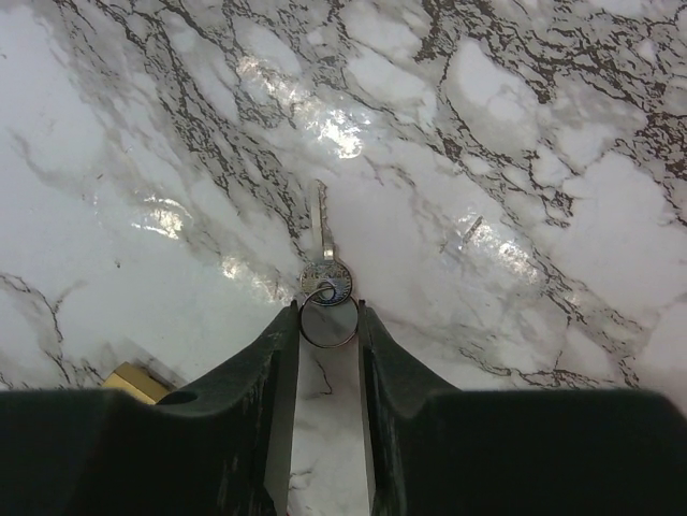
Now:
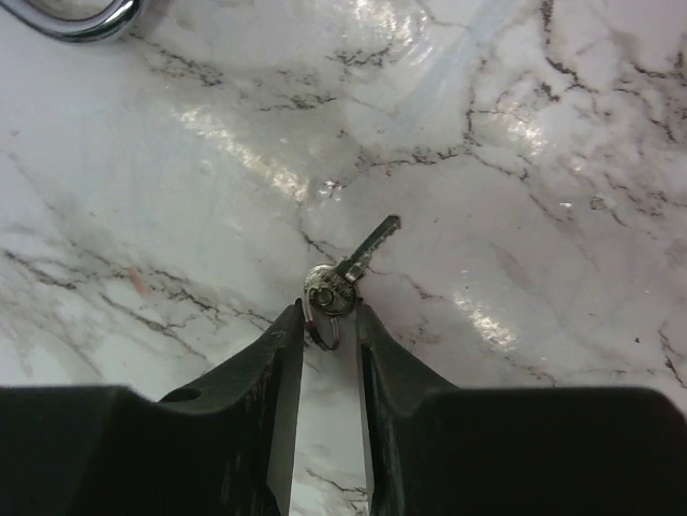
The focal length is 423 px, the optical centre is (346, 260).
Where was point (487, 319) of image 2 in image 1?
out of view
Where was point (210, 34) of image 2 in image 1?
out of view
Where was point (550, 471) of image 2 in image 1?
on the gripper
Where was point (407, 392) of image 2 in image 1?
on the gripper
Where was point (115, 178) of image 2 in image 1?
out of view
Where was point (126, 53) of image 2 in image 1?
out of view
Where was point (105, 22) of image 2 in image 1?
out of view
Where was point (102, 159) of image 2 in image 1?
out of view
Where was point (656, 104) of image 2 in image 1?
out of view
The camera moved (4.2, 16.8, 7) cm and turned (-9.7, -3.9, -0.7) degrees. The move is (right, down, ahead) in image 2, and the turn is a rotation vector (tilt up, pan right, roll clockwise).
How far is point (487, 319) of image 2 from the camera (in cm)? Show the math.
Match in image 1: out of view, so can't triangulate
Depth by eye ~ 14.6 cm
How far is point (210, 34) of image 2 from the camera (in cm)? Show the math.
Match in image 1: out of view, so can't triangulate
Depth by eye ~ 12.6 cm
